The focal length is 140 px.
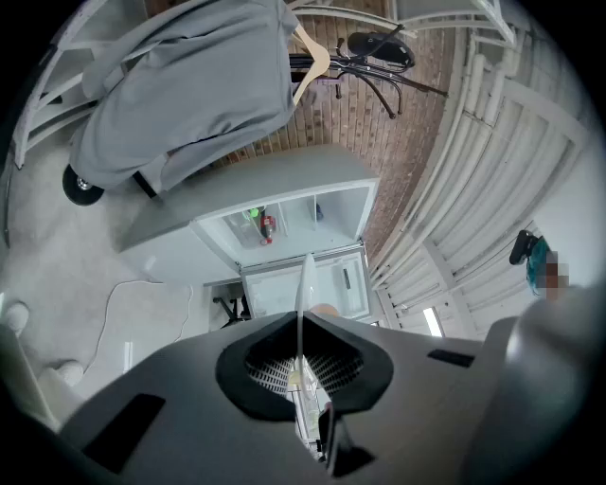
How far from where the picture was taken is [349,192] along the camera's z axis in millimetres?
806

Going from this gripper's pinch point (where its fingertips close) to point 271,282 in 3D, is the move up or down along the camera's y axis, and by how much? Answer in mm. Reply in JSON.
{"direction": "down", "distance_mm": 185}

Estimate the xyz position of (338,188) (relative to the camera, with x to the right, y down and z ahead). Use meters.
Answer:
(0.152, -0.218, 0.541)

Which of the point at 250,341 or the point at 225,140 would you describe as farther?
the point at 225,140

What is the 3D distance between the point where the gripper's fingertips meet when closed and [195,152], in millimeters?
652

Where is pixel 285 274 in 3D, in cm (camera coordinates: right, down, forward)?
(-8.7, 18.6, 82.1)

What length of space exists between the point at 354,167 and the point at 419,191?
1218 millimetres

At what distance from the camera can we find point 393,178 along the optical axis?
3.597 ft

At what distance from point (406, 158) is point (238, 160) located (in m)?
1.314

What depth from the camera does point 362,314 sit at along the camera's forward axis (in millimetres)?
814

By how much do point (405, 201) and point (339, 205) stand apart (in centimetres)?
92.3

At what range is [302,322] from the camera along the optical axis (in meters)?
0.098

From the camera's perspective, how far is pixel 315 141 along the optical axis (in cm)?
82.1

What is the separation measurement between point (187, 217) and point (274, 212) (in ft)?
1.832

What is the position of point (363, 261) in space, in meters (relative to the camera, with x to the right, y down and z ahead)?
(0.383, 0.119, 0.826)

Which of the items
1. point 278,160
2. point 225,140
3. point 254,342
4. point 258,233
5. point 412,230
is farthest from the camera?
point 412,230

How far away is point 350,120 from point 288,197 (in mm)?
731

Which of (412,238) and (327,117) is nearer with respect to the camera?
(327,117)

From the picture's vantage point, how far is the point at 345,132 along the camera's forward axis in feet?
2.565

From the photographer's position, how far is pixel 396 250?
194.1 centimetres

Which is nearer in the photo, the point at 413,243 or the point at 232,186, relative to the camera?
the point at 232,186

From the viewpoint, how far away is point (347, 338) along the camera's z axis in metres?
0.063

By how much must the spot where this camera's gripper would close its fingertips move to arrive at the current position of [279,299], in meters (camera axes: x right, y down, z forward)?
(-0.130, 0.288, 0.701)

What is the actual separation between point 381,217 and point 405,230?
0.576 m

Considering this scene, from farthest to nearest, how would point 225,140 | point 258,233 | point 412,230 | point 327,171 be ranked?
1. point 412,230
2. point 258,233
3. point 327,171
4. point 225,140

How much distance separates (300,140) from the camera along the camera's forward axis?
80.8 cm

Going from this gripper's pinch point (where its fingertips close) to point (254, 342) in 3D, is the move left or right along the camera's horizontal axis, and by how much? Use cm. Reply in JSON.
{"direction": "left", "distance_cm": 3.1}
